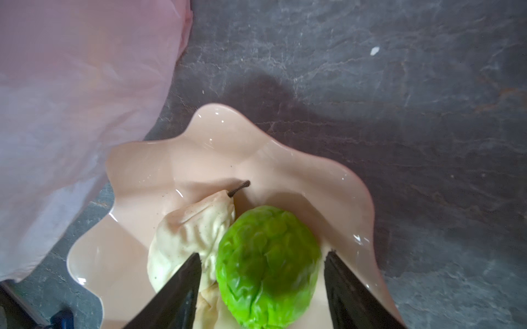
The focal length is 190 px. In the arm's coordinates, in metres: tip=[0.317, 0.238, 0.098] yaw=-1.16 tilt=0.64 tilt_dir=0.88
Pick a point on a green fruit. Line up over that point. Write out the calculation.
Green fruit: at (268, 264)
Going straight down, the gripper lands at: (265, 255)
Gap right in the picture: about 0.002 m
Gap up in the picture: about -0.004 m
Picture right, in the arm's axes = (cos(yaw), sin(yaw)) = (cos(-1.16), sin(-1.16)) = (0.399, -0.917)
Picture up, in the arm's axes = (-sin(yaw), cos(yaw)) = (0.917, 0.399)
Move = gap right * picture right + gap up * picture up = 0.002 * (0.399, -0.917) + (-0.004) * (0.917, 0.399) = (-0.003, -0.003) m
Goal = tip + move = (0.317, 0.238) + (-0.003, -0.003) = (0.314, 0.235) m
Length of the move = sqrt((-0.003)^2 + (-0.003)^2) = 0.004 m
Already lined up (within 0.02 m)? 0.004 < 0.02, so yes
